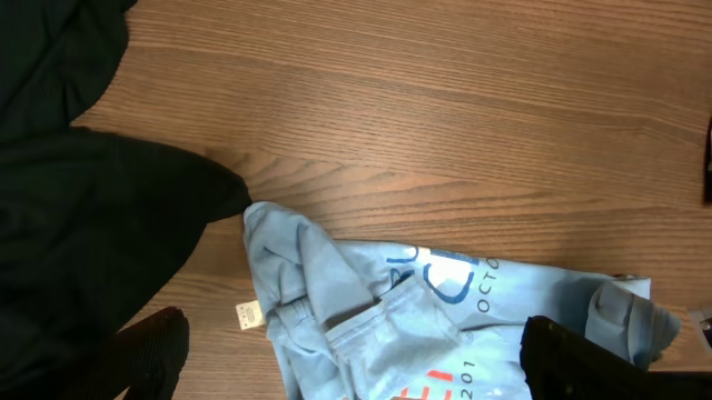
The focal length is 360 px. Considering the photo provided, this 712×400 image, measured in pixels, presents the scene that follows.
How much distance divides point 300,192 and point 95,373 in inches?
11.86

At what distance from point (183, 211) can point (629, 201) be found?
498 mm

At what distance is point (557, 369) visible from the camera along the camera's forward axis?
0.261 ft

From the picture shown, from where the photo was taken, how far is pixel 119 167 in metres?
0.313

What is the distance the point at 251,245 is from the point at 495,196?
263mm

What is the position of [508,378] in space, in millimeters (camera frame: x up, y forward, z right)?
(-208, 419, 177)

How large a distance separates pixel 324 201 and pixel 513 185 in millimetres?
212

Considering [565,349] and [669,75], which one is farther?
[669,75]

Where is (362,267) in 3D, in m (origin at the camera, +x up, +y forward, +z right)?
(-0.068, 0.369, 0.005)

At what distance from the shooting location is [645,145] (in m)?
0.431

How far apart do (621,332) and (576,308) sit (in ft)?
0.286

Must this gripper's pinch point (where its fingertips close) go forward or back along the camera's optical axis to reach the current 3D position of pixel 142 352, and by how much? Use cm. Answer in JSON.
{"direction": "back", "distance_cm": 2.0}

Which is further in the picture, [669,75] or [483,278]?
[669,75]

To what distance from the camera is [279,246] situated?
33.2 cm

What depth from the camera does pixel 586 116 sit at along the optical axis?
41.3 centimetres

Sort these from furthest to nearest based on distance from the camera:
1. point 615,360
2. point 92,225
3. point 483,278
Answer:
point 483,278
point 92,225
point 615,360

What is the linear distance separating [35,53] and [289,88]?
8.17 inches

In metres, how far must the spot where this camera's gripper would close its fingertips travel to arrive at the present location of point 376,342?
0.239

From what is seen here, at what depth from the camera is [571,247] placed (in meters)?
0.422

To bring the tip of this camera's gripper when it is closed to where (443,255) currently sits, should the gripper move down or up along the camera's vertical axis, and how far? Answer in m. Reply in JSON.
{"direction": "down", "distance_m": 0.023}

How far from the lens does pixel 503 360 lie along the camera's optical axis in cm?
41.7

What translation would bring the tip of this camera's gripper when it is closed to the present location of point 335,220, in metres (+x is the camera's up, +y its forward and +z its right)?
(0.014, 0.275, -0.022)

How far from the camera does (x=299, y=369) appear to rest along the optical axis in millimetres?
339

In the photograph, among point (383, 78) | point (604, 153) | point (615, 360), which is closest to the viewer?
point (615, 360)

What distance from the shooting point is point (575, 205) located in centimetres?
41.9

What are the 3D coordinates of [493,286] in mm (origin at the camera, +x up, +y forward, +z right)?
(-95, 400, 151)

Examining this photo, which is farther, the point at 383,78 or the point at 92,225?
the point at 383,78
